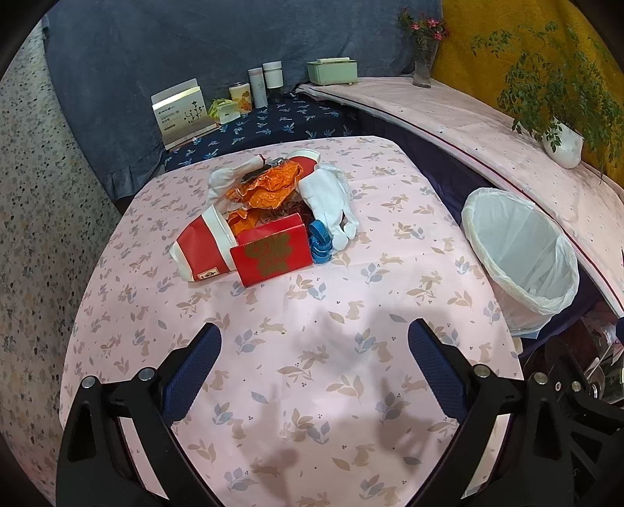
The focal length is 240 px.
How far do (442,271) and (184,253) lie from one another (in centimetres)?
33.2

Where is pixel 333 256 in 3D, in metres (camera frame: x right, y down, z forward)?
(0.027, 0.004, 0.306)

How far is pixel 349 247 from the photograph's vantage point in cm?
31.3

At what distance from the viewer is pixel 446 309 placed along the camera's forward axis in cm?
24.1

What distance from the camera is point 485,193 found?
0.347 metres

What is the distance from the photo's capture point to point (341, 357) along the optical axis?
223 mm

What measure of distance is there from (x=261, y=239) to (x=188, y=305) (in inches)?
5.22

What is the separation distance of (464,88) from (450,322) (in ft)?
4.112

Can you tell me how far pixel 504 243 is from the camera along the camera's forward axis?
0.404 m

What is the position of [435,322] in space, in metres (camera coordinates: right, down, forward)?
(0.136, 0.076, 0.234)

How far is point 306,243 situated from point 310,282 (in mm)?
46

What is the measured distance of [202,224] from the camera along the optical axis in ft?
0.942

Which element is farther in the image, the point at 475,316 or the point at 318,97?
the point at 318,97

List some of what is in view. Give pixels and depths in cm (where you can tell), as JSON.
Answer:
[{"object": "pink tablecloth", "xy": [320, 389], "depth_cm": 20.3}, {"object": "lined bin", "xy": [522, 254]}]

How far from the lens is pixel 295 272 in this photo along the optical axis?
0.295 meters

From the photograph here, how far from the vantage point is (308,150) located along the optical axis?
0.383m

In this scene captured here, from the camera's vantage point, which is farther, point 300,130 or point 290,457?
point 300,130

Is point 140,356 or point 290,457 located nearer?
point 290,457
